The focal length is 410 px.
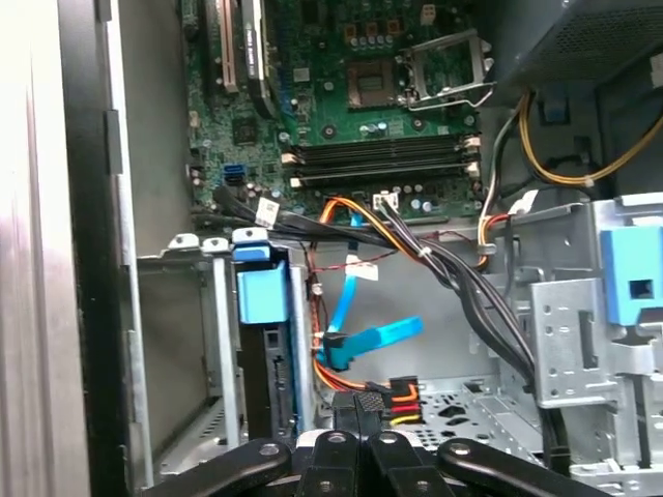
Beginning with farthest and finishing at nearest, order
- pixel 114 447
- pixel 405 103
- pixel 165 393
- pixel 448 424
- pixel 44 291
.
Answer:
pixel 44 291 → pixel 405 103 → pixel 448 424 → pixel 165 393 → pixel 114 447

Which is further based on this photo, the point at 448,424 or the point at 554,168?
the point at 554,168

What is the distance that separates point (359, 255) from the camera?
1.001 feet

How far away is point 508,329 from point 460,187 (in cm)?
14.1

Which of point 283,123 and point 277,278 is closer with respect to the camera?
point 277,278

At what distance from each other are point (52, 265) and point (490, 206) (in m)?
0.391

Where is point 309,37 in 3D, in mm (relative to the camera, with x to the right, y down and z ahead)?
(-17, -187, 354)

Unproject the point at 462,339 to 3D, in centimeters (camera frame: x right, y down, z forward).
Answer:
(11.8, 7.6, 36.2)

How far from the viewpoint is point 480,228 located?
33.0 centimetres

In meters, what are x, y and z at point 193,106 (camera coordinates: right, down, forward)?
(-0.118, -0.128, 0.356)

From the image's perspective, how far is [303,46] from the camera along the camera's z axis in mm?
354

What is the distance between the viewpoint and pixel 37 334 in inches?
14.69

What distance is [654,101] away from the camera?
0.287 m

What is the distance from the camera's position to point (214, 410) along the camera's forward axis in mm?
324

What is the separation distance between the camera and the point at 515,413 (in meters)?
0.299

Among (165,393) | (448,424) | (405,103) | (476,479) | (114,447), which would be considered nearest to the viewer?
(476,479)

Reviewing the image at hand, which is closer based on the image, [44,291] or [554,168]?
[554,168]

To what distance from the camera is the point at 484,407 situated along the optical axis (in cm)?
29.5

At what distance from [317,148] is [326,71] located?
69 mm

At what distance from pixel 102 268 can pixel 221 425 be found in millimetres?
145

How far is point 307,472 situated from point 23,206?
407 mm

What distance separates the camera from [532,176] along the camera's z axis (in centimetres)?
34.7

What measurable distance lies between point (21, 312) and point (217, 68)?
28.5cm
